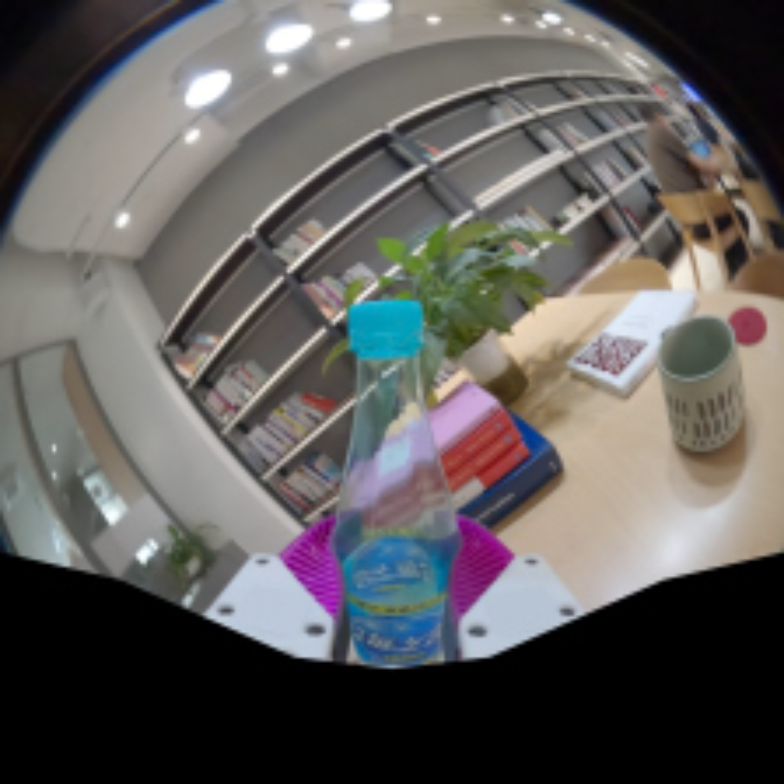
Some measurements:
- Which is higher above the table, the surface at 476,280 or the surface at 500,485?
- the surface at 476,280
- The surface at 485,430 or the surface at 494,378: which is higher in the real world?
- the surface at 485,430
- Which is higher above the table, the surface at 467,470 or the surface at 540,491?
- the surface at 467,470
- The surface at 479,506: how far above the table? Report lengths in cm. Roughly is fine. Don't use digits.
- four centimetres
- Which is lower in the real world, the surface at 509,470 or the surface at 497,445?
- the surface at 509,470
